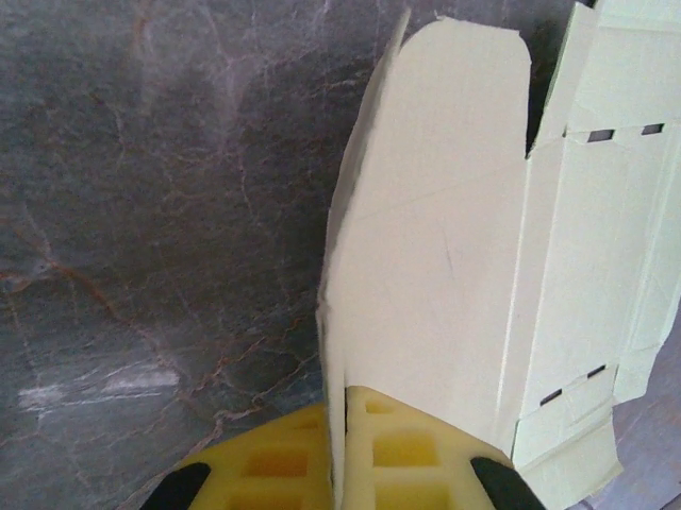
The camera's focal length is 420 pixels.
Question: distance camera the spot at 214,298
Roughly is fine.
Answer: Roughly 11 centimeters.

Question: Out of the spot at 427,91 and the spot at 575,133, which one is the farther away?
Answer: The spot at 575,133.

Question: Is the spot at 477,85 further back in the scene than the spot at 232,461?
Answer: Yes.

Question: Estimate depth: the spot at 569,453. Roughly is fine.
Answer: Roughly 26 centimeters.

Question: What's the depth to the spot at 43,66? Roughly is fine.
Answer: Roughly 8 centimeters.

